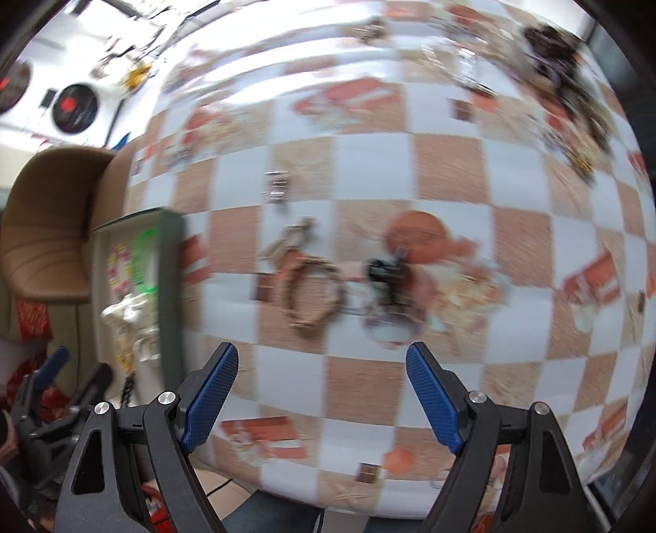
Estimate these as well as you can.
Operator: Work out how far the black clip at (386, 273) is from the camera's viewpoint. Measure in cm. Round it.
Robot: Roughly 18 cm.
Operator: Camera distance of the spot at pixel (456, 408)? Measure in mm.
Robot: Somewhere near 65 mm.
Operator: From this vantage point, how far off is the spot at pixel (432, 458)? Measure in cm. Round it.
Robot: Estimated at 17 cm.
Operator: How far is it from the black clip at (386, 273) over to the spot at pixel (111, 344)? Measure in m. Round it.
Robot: I'd say 0.42 m.
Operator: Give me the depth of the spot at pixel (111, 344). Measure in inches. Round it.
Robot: Roughly 12 in from the viewpoint.
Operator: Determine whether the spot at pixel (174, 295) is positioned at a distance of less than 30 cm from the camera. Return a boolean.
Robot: True
